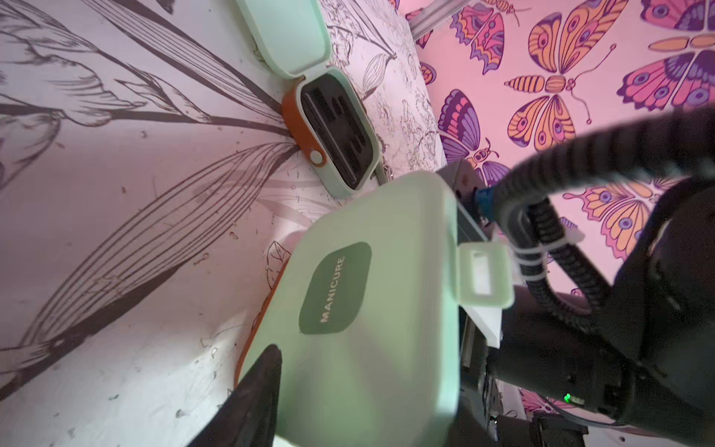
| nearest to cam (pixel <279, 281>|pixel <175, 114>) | pixel <175, 114> |
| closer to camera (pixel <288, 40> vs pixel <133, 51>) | pixel <133, 51> |
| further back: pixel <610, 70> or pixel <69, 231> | pixel <610, 70> |
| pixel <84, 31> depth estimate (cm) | 12.1 |
